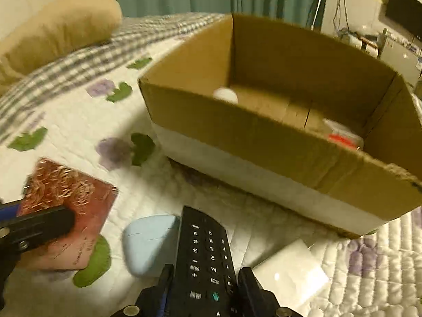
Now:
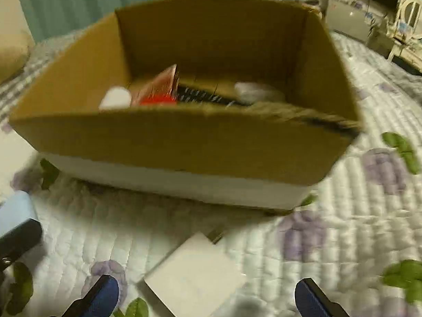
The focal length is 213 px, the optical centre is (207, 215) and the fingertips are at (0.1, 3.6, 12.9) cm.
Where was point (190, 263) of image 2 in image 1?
[291, 264]
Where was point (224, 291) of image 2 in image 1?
[314, 291]
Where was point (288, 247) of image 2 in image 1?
[353, 264]
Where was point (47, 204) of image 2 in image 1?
[140, 181]
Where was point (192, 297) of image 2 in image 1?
[290, 290]
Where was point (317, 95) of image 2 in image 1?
[396, 152]
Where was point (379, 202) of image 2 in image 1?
[420, 243]
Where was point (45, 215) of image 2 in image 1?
[138, 192]
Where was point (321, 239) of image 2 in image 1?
[377, 262]
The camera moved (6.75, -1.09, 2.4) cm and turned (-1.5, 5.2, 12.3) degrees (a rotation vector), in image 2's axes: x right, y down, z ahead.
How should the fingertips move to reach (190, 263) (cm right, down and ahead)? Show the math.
In image 1: (291, 264)
Lens distortion: too large to triangulate
Depth ≈ 13.3 cm
Right of the camera = (x − centre x) × depth ÷ focal length = (190 − 207) × 13.3 ÷ 213 = -1.1 cm
Down from the camera = (y − centre y) × depth ÷ focal length = (263 − 215) × 13.3 ÷ 213 = 3.0 cm
Offset = (right, down, depth) − fingertips = (-1.1, 3.0, 13.3) − (0.1, 3.6, 12.9) = (-1.2, -0.6, 0.4) cm
Between the fingers? maybe
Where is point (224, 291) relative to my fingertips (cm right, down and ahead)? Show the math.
In image 1: (314, 291)
Lens distortion: too large to triangulate
Depth ≈ 12.5 cm
Right of the camera ≈ 1.0 cm
Down from the camera ≈ 4.7 cm
Offset = (right, down, depth) − fingertips = (1.0, 4.7, 12.5) − (0.1, 3.6, 12.9) = (0.9, 1.1, -0.4) cm
Between the fingers? yes
